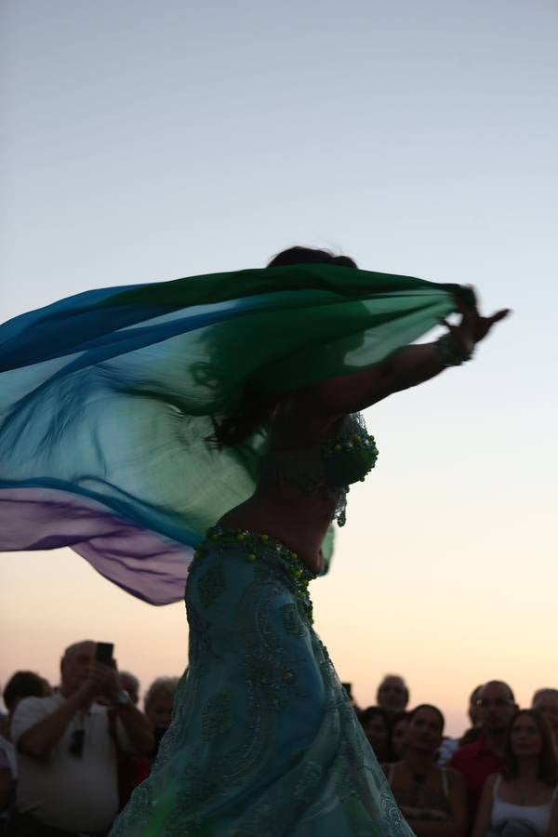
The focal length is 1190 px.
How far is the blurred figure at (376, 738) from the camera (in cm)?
670.3
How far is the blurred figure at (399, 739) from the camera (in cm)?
664.8
